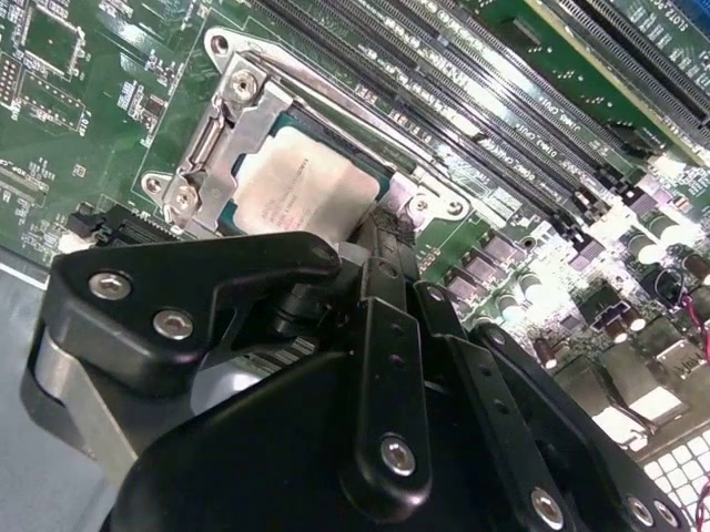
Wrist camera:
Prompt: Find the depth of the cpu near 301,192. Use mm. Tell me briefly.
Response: Looks like 150 mm.

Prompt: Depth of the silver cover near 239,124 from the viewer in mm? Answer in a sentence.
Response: The depth is 140 mm.

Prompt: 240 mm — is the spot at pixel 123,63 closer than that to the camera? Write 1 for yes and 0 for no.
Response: 1

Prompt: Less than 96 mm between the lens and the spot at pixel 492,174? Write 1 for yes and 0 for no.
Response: 0

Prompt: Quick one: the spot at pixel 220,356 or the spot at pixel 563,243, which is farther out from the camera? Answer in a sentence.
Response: The spot at pixel 563,243 is the more distant one.

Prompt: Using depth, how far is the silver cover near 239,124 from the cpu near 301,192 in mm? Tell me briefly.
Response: Roughly 29 mm in a straight line.

